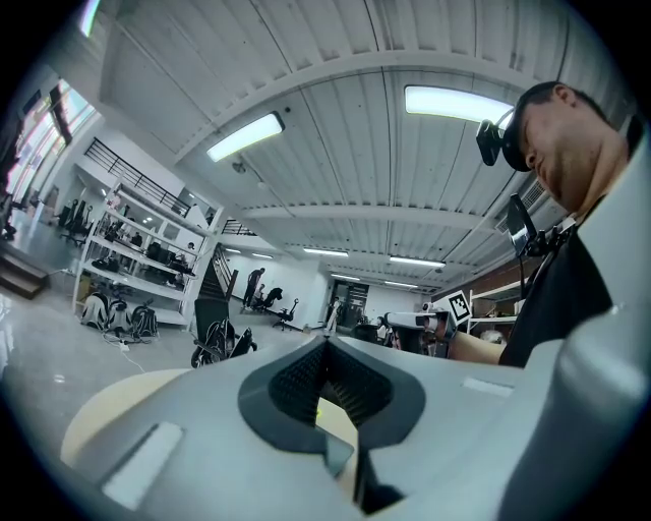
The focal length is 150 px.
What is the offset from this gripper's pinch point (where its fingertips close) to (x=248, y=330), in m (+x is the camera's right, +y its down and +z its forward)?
(-0.703, 0.597, 1.144)

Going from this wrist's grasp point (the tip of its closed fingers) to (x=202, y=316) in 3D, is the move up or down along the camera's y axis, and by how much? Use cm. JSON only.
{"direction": "down", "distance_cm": 45.2}

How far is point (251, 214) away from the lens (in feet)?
11.05

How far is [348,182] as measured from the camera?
202.8 centimetres

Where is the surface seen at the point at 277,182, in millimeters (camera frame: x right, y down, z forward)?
(-794, -1293, 2363)

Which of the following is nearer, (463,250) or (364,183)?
(364,183)

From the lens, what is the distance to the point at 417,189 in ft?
5.78

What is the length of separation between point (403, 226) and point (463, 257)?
198.9cm

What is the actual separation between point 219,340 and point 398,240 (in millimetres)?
3472

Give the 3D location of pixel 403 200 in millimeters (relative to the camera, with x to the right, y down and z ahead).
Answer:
(1170, -870, 2053)

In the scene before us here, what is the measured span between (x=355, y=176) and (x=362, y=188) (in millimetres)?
242

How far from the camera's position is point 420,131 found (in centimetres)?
106.6

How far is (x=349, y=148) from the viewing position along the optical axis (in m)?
1.50

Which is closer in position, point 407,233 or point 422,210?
point 422,210

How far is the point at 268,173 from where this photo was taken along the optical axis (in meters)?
2.19

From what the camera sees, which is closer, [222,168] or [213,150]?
[213,150]

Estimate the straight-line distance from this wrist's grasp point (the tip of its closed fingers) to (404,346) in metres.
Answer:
0.29

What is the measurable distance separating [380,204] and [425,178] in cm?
80.4

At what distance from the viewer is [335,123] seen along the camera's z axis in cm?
125.0

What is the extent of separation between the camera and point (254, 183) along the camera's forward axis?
2.47 meters

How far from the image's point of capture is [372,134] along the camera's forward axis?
1.27m

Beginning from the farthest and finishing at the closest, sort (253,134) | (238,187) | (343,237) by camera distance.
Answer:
(343,237) → (238,187) → (253,134)

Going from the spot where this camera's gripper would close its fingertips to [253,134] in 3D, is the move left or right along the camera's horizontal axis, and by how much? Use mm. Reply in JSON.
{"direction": "left", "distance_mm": 681}

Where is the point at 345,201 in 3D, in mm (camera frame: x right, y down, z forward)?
(348, -960, 2457)

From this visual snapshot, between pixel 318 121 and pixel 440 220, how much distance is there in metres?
2.06

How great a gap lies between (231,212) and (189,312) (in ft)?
7.88

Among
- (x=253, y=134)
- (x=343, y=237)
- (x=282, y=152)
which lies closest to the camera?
(x=253, y=134)
